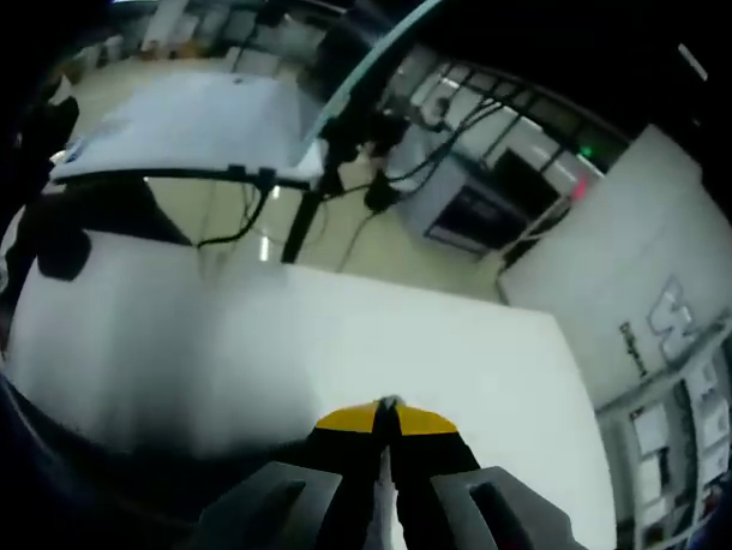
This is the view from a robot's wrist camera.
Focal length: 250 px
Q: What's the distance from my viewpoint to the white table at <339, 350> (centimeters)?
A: 24.9 cm
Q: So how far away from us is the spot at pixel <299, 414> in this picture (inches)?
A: 7.4 in
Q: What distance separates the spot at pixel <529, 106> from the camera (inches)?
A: 110.1 in
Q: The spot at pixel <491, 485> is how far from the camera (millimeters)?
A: 46 mm
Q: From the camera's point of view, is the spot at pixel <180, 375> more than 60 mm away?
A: yes
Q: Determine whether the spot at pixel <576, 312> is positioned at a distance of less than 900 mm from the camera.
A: no
